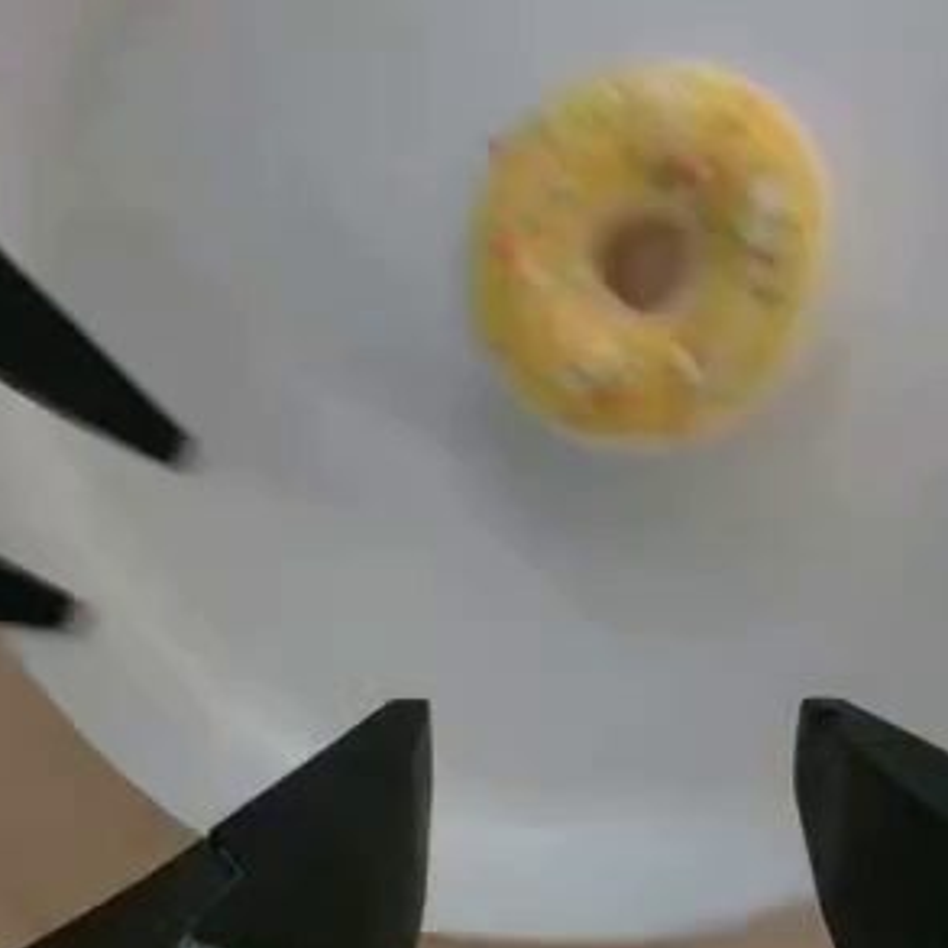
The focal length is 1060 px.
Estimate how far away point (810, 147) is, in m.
0.142
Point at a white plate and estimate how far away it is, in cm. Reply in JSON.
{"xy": [917, 554], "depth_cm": 14.7}
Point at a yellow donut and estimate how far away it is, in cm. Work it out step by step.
Position in the image: (651, 215)
Edges: (648, 66), (648, 444)
Size in pixels = 444 − 66 = 378 px
True size ≈ 4.7 cm
Distance from the camera = focal length × true size ÷ size in pixels = 1060 × 4.7 ÷ 378 = 13.2 cm
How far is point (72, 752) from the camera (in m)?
0.203
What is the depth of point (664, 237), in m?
0.136
